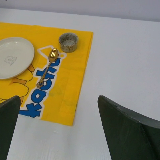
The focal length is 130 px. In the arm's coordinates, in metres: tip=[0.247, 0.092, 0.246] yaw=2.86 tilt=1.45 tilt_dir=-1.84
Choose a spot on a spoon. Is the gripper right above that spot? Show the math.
Spoon: at (47, 68)
Where the gripper would land: (67, 137)
Offset right in the picture ≈ -0.065 m
Offset up in the picture ≈ 0.224 m
Picture right, in the arm's axes = (cos(yaw), sin(yaw)) = (cos(2.86), sin(2.86)) = (-0.961, 0.278)
Picture up, in the arm's axes = (-sin(yaw), cos(yaw)) = (-0.278, -0.961)
Move = offset right * picture right + offset up * picture up = -0.065 * (-0.961, 0.278) + 0.224 * (-0.278, -0.961) = (0.000, -0.233) m
New position = tip + move = (0.247, 0.092) + (0.000, -0.233) = (0.247, -0.141) m
Distance to move = sqrt(0.000^2 + (-0.233)^2) = 0.233 m
Lined up (within 0.02 m)? 0.233 >= 0.02, so no
